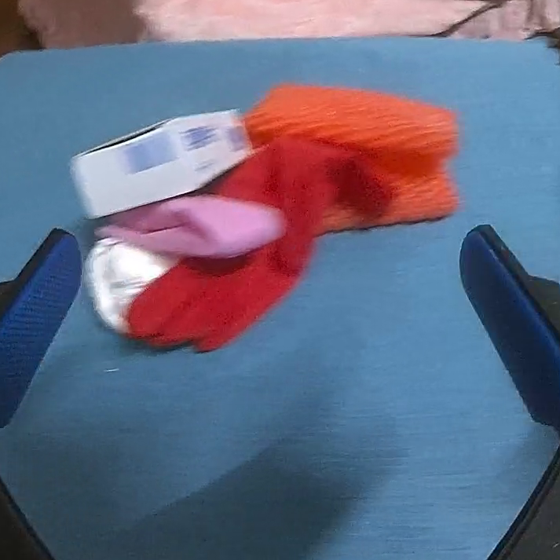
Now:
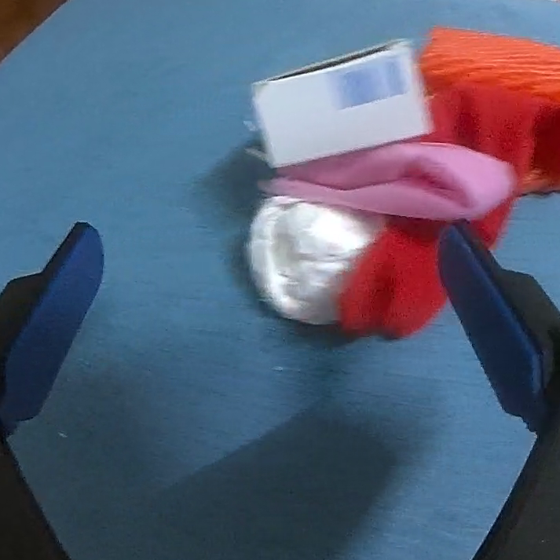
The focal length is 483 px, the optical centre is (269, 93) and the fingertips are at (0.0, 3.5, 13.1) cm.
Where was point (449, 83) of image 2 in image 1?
[272, 137]
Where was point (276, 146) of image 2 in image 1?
[94, 202]
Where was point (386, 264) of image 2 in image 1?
[178, 290]
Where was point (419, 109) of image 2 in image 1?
[198, 169]
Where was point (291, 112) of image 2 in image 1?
[100, 177]
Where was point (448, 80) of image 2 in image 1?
[272, 134]
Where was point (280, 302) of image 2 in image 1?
[109, 320]
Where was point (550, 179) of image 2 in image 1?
[364, 216]
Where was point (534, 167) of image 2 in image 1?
[342, 207]
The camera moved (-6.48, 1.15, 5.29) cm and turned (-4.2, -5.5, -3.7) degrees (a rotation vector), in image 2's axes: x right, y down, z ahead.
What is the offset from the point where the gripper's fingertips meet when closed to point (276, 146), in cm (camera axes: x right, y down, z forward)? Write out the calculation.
Match in image 1: (94, 202)
Lens distortion: too large to triangulate
Depth by eye: about 16.3 cm
Right of the camera = (x - centre x) * depth / focal length = (276 - 269) * 16.3 / 483 = 0.2 cm
Down from the camera = (y - centre y) * depth / focal length = (146 - 93) * 16.3 / 483 = 1.8 cm
From the fingertips = (right, down, depth) - fingertips = (0.2, 1.8, 16.3) - (0.0, 3.5, 13.1) = (0.2, -1.7, 3.2) cm
If I closed now, would that point be between the fingertips? no
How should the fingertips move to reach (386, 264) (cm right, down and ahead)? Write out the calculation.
Match in image 1: (178, 290)
Lens distortion: too large to triangulate
Depth by eye: about 14.1 cm
Right of the camera: about 3.6 cm
Down from the camera: about 5.3 cm
From the fingertips = (right, down, depth) - fingertips = (3.6, 5.3, 14.1) - (0.0, 3.5, 13.1) = (3.6, 1.8, 1.0) cm
If I closed now, would that point be between the fingertips? no
